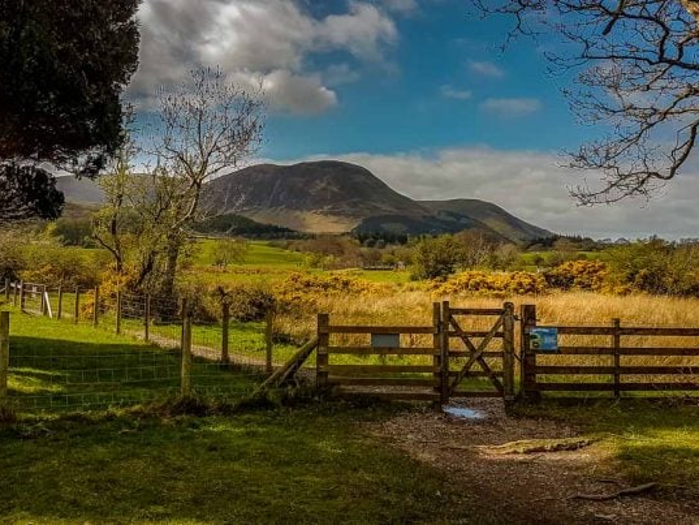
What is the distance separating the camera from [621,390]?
13.0 m

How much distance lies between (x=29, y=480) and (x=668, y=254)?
31710 millimetres

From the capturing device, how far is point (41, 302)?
101 ft

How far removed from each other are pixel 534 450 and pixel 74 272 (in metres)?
42.0

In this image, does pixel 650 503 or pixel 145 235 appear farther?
pixel 145 235

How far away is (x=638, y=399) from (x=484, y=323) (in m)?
7.30

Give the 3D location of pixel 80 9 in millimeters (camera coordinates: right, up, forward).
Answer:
(-6550, 6132, 14493)

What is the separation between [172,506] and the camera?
636 centimetres

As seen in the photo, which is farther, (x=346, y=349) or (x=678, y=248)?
(x=678, y=248)

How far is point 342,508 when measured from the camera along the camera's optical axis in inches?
257

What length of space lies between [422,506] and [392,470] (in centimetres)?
119

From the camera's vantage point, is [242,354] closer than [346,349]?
No

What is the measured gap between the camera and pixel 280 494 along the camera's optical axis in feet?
22.6

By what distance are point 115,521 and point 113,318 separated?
21.7m

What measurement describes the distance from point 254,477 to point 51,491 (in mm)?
2278

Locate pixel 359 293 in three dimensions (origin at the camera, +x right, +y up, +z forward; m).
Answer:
(0.54, -1.70, 32.92)

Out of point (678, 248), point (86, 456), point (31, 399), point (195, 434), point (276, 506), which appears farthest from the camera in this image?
point (678, 248)

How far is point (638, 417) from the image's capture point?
1155cm

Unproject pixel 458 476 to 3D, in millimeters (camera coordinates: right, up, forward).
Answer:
(1423, -2790, 7970)

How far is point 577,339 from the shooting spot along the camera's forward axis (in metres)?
19.5

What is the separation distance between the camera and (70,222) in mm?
61412

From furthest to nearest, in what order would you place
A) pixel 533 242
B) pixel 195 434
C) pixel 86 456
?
1. pixel 533 242
2. pixel 195 434
3. pixel 86 456

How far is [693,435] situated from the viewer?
33.2 feet
